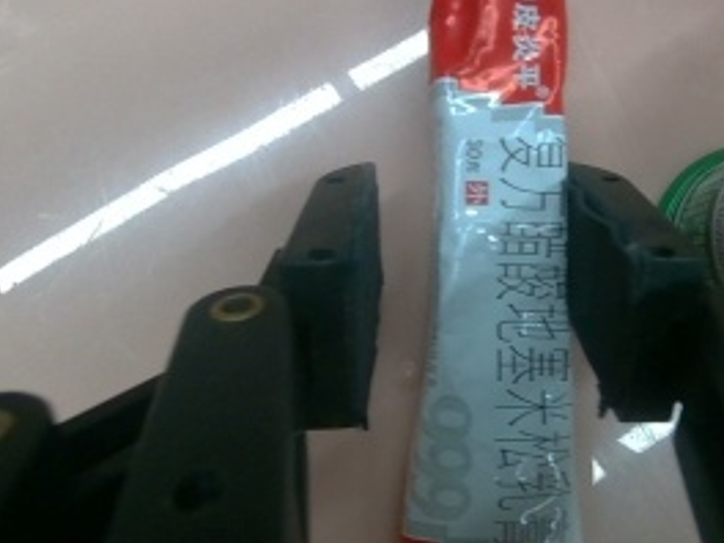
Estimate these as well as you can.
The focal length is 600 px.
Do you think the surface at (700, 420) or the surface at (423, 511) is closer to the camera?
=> surface at (700, 420)
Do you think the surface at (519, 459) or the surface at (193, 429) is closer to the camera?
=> surface at (193, 429)
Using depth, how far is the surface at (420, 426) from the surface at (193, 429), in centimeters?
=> 4.5
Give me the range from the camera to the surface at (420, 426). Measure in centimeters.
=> 9.1
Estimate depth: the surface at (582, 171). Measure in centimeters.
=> 9.0
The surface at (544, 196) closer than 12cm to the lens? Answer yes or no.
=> yes
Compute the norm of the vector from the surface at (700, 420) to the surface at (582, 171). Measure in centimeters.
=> 4.3
